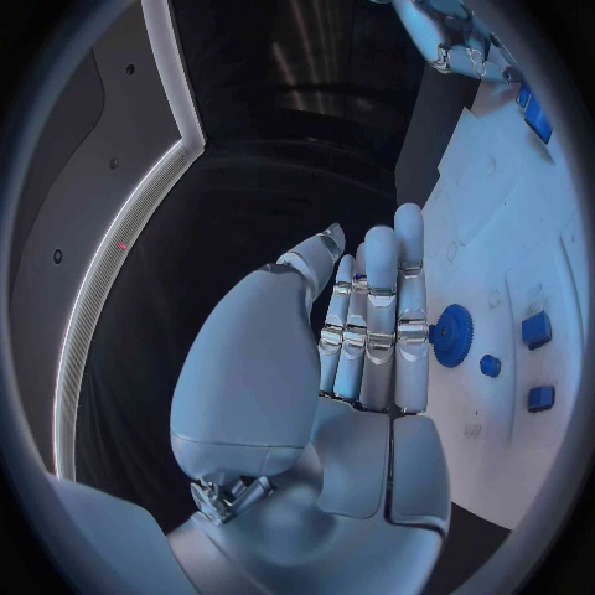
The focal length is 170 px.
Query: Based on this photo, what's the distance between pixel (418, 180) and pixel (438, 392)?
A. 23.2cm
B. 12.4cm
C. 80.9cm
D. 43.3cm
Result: D
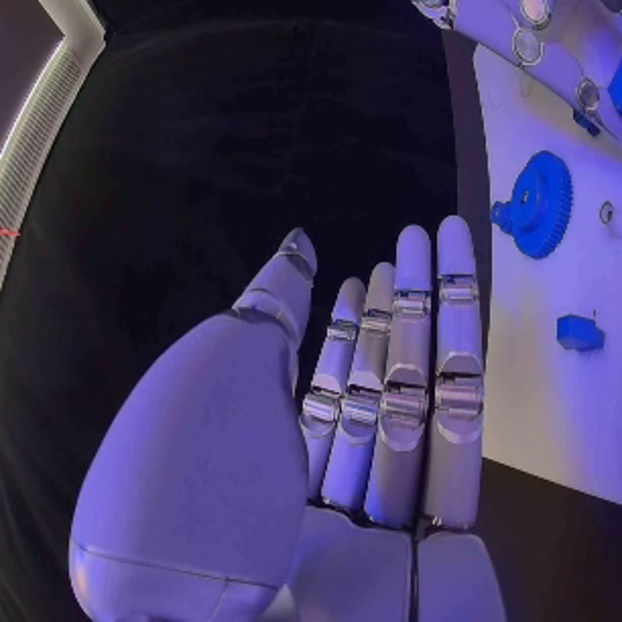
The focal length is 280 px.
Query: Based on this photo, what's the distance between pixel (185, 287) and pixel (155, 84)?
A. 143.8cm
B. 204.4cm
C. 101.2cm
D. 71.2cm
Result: D
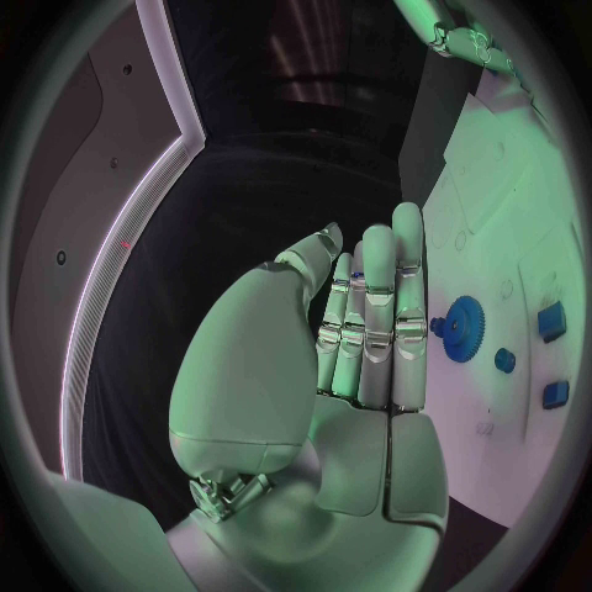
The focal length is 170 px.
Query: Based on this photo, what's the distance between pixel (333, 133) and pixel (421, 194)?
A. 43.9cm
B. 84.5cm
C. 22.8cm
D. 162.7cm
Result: B
